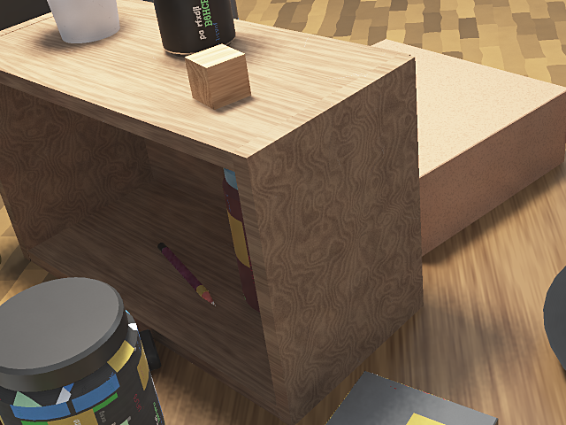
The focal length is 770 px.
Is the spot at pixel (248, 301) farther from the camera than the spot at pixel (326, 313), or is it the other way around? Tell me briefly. The spot at pixel (248, 301) lies farther out.
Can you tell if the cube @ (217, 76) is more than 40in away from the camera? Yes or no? no
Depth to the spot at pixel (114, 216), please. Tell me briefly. It's roughly 29.5in from the lens.
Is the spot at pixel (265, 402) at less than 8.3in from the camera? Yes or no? no
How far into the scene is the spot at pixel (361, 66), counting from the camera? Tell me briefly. I'd estimate 19.3in.
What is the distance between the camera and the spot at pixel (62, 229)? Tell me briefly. It's 29.0in away.
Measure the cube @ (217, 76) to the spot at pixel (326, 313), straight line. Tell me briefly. Roughly 6.6in.
